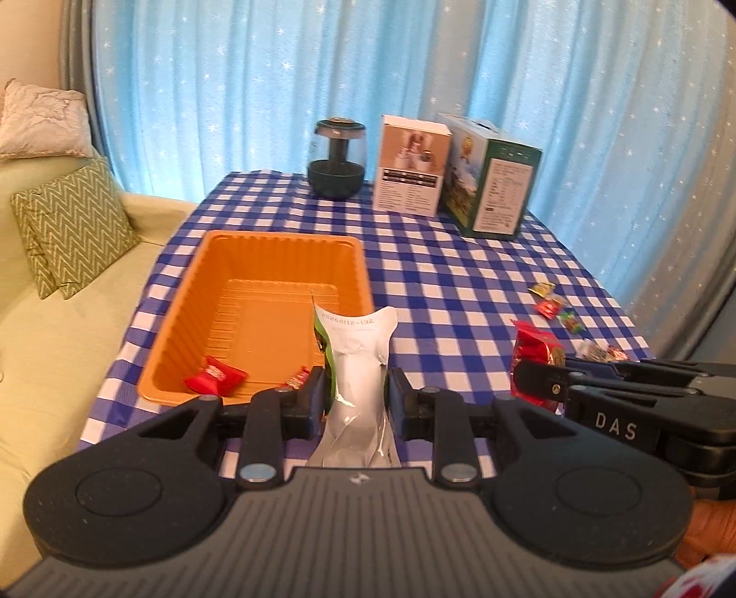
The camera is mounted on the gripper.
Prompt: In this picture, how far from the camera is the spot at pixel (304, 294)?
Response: 46.3 centimetres

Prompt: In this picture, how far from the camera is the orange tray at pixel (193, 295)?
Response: 35.7 centimetres

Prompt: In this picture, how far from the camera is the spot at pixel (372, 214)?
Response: 68.0 centimetres

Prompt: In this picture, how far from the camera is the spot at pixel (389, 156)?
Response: 63.5 centimetres

